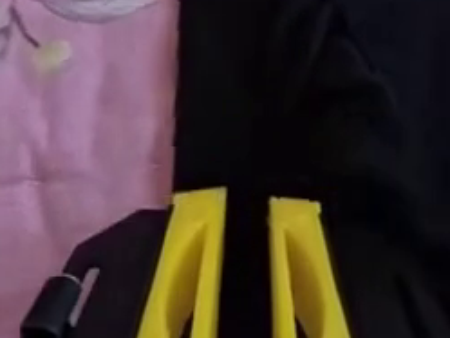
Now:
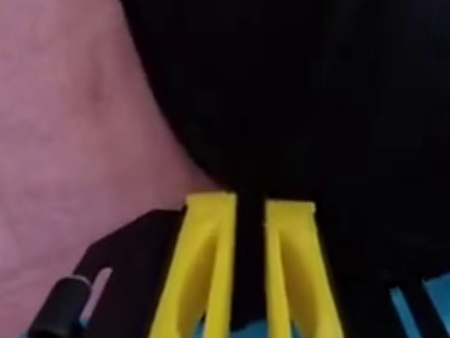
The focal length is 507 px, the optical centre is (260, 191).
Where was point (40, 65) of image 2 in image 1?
[106, 120]
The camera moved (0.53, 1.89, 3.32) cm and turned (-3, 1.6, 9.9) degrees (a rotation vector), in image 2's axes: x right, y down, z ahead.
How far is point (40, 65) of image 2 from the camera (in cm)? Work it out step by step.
In image 1: (106, 120)
Lens distortion: too large to triangulate
Estimated depth ≈ 18.8 cm
